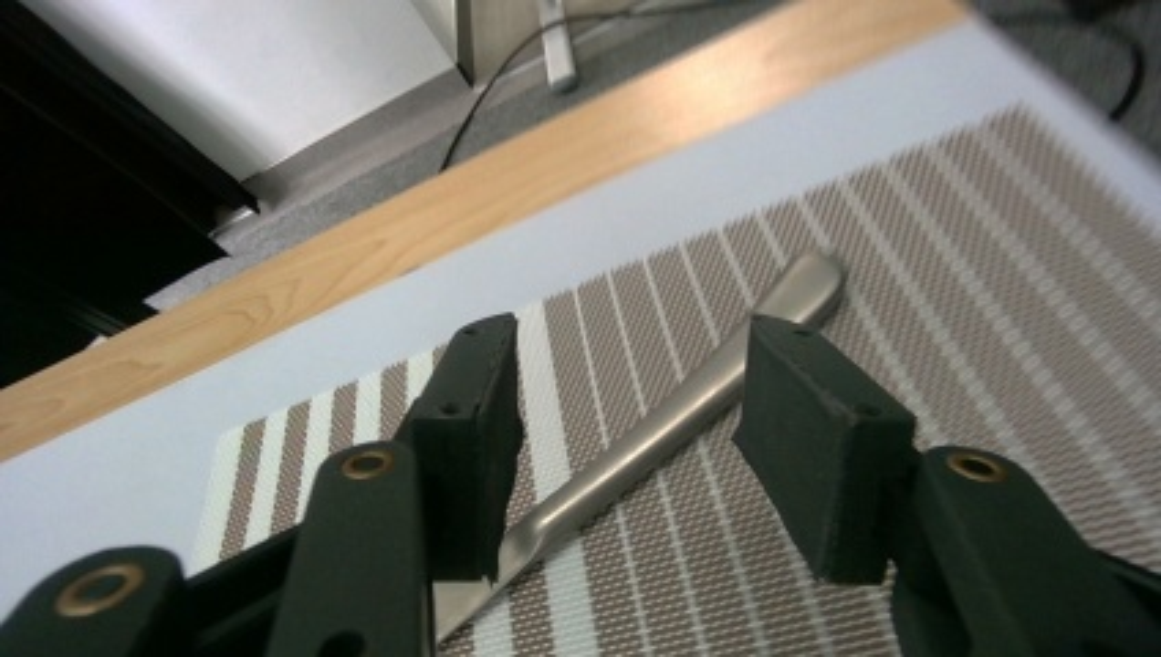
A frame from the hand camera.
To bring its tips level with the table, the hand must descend 5.4 centimeters.
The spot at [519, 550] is 0.0 centimeters above the table.
